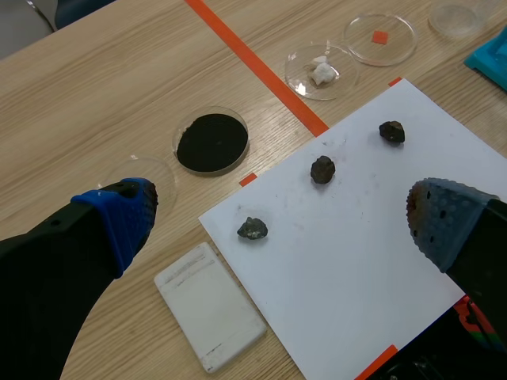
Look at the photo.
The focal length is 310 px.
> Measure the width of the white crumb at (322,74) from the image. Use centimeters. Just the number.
2.6
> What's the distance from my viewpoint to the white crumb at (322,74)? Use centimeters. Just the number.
37.4
